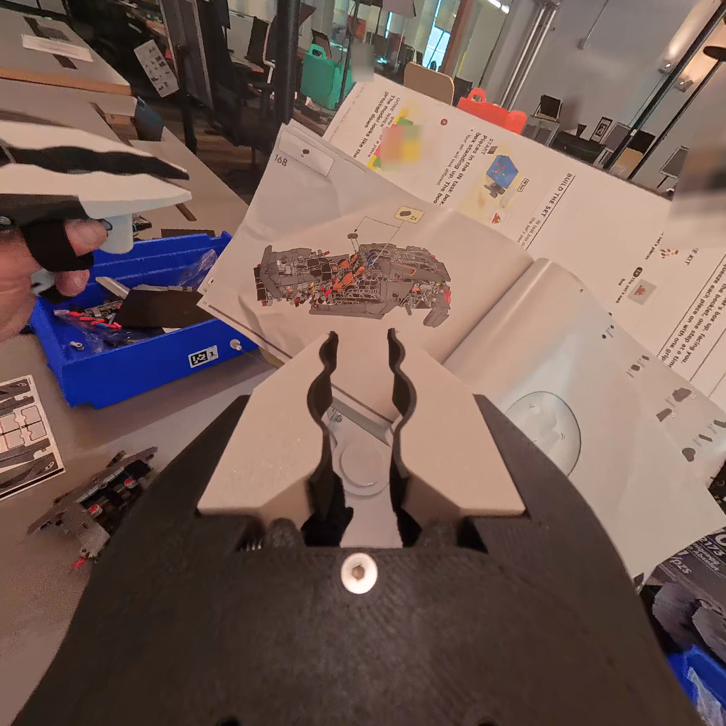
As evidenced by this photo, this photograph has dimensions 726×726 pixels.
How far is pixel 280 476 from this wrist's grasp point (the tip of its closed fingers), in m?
0.095

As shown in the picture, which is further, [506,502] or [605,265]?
[605,265]

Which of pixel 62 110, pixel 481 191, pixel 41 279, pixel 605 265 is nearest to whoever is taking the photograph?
pixel 41 279

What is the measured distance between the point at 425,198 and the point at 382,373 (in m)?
0.177

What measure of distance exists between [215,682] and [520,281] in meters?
0.284

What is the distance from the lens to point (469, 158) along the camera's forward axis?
286 millimetres

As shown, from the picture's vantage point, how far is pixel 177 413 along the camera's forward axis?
0.410 metres

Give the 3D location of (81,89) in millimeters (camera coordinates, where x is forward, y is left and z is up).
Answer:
(1161, 1075, 1043)

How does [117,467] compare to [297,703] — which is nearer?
[297,703]

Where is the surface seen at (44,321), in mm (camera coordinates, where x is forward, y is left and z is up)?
(394, 412, 54)

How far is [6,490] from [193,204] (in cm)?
71.4

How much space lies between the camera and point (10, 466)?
326mm

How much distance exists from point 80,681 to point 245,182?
3083 mm

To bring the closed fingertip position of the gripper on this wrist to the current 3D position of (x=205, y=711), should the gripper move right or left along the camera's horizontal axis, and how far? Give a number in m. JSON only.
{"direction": "left", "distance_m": 0.020}

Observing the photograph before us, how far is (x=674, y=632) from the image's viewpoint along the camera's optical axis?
1.009ft

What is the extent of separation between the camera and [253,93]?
7.292 ft

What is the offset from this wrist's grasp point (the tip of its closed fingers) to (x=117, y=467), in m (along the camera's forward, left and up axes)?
(0.164, 0.256, -0.124)

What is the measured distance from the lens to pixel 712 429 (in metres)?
0.238

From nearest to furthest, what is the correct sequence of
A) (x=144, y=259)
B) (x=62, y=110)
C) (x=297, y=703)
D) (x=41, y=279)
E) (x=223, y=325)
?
(x=297, y=703), (x=41, y=279), (x=223, y=325), (x=144, y=259), (x=62, y=110)

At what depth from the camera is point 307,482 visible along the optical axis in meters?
0.068

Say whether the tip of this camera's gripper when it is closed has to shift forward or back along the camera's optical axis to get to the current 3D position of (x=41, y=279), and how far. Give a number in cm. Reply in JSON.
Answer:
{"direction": "forward", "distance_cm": 7.0}

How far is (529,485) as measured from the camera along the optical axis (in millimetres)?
68

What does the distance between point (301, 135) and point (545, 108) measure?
546.7 centimetres

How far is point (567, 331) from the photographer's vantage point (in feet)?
0.774

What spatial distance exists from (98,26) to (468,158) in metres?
6.064

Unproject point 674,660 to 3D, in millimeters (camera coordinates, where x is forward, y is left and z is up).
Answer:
(284, -291, -278)

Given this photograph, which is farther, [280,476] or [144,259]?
[144,259]
